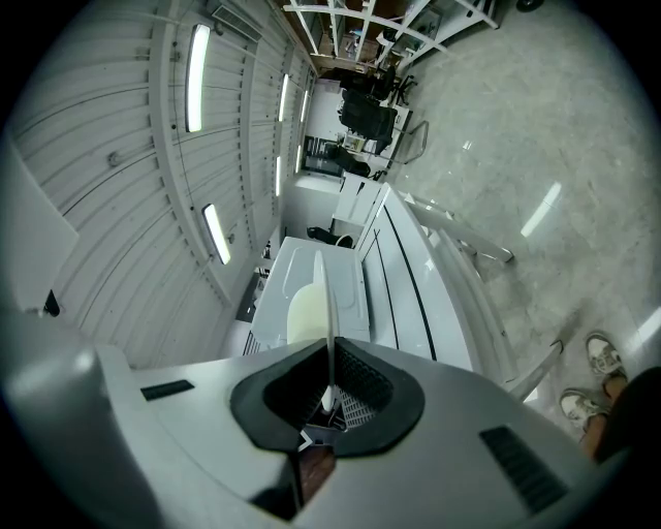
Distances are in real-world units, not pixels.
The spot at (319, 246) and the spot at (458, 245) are 16.2 in apart.
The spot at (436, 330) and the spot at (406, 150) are 95.5 in apart.
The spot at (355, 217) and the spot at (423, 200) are 19.2 in apart.
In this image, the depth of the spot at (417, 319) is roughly 7.9 in.
